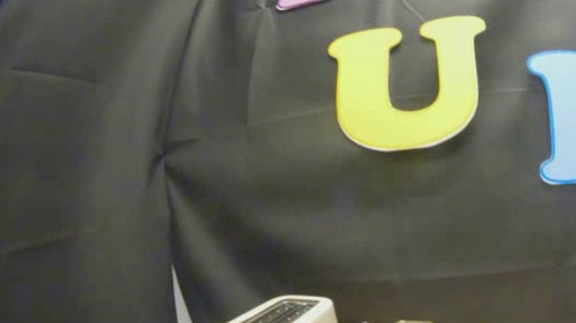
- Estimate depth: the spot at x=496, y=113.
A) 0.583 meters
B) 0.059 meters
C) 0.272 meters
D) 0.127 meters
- A) 0.583 meters
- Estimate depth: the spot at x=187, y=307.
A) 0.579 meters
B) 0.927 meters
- B) 0.927 meters
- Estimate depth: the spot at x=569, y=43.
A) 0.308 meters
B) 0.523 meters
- B) 0.523 meters
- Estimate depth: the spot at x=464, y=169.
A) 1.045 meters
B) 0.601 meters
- B) 0.601 meters
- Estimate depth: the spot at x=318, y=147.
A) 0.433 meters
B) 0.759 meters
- B) 0.759 meters
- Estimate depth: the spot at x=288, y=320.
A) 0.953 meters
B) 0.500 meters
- B) 0.500 meters
